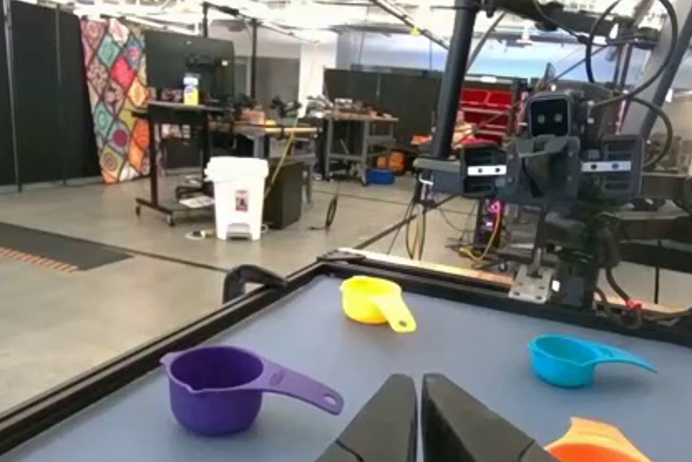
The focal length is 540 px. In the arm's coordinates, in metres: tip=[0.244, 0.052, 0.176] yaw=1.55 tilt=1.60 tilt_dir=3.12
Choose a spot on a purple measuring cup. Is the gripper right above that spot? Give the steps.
Purple measuring cup: pixel (219, 374)
Spot straight below the gripper: below the picture
Error right in the picture ≈ -0.124 m
Error up in the picture ≈ 0.315 m
Picture right, in the arm's axes = (cos(yaw), sin(yaw)) = (cos(1.55), sin(1.55)) = (0.021, 1.000)
Picture up, in the arm's axes = (-sin(yaw), cos(yaw)) = (-1.000, 0.021)
Move = error right · picture right + error up · picture up = -0.124 · (0.021, 1.000) + 0.315 · (-1.000, 0.021) = (-0.318, -0.117) m
Target = tip + move = (0.244, 0.052) + (-0.318, -0.117) = (-0.074, -0.065) m
Length of the move = √((-0.318)² + (-0.117)²) = 0.339 m
Lined up (within 0.02 m)? 0.339 ≥ 0.02, so no
